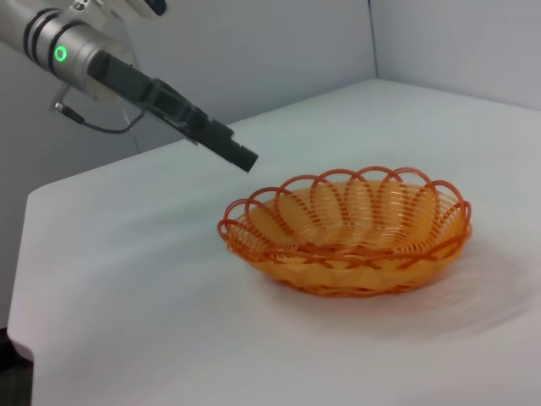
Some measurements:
- the point at (396, 310) observed depth (cm): 26.0
- depth difference (the point at (151, 33) farther than the point at (245, 227)) (cm): 28.4
- excess range of the point at (77, 200) relative to the point at (450, 157) (cm): 11.4
- the point at (311, 171) depth value (cm): 45.4
- depth at the point at (243, 96) (cm): 66.4
